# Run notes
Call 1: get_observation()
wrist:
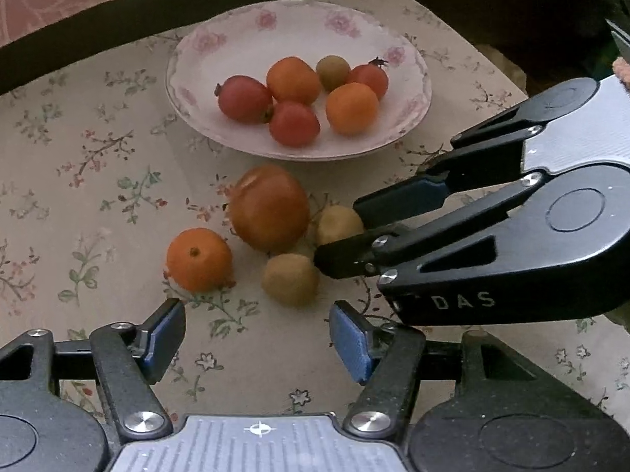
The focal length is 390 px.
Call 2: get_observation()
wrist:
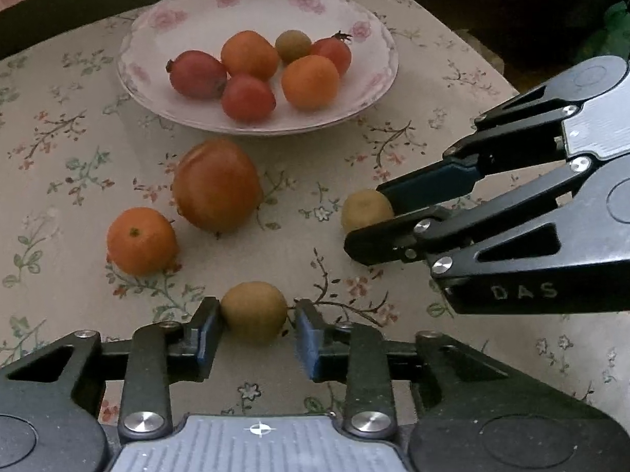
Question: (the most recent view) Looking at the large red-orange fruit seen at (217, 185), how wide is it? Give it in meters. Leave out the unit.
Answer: 0.042

